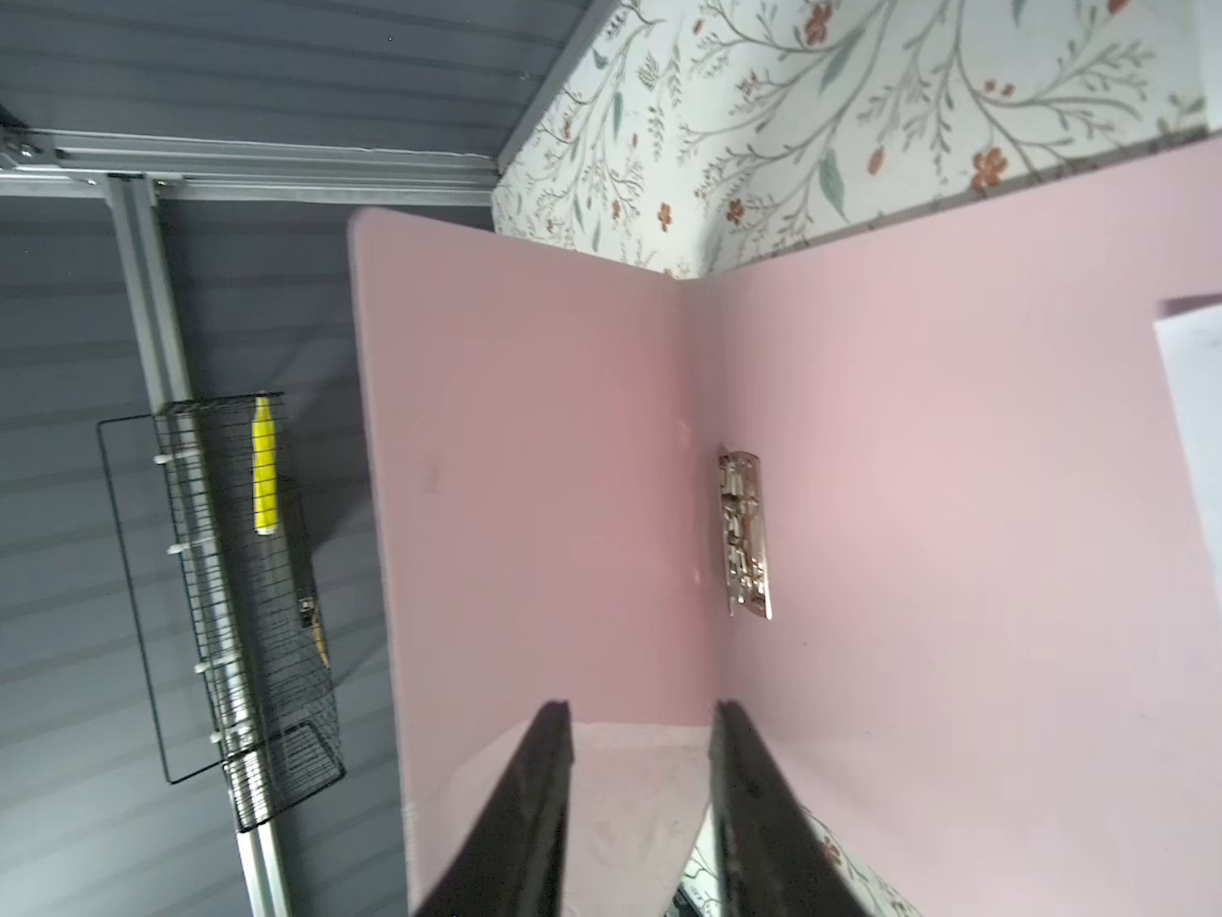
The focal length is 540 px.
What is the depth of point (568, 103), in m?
0.466
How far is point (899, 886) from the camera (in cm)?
28.1
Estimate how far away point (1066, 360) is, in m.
0.178
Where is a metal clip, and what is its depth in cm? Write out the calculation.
Position in the image: (736, 466)
Edges: (737, 452), (749, 610)
Size in the image = √((749 - 737)² + (610 - 452)²) = 158 px
True size ≈ 9.8 cm
Depth = focal length × true size / size in the image = 540 × 9.8 / 158 = 33.5 cm
